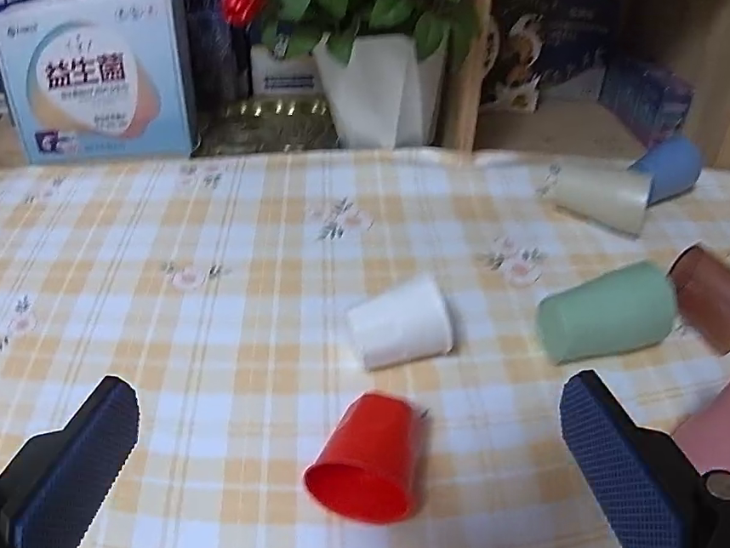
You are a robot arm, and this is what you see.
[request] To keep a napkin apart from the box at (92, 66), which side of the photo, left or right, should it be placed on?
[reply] right
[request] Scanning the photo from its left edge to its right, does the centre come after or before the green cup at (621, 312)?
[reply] before
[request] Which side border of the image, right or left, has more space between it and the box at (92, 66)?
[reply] right
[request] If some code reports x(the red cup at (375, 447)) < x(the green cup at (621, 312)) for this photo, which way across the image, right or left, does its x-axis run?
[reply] right
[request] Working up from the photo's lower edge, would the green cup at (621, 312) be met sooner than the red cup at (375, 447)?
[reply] no
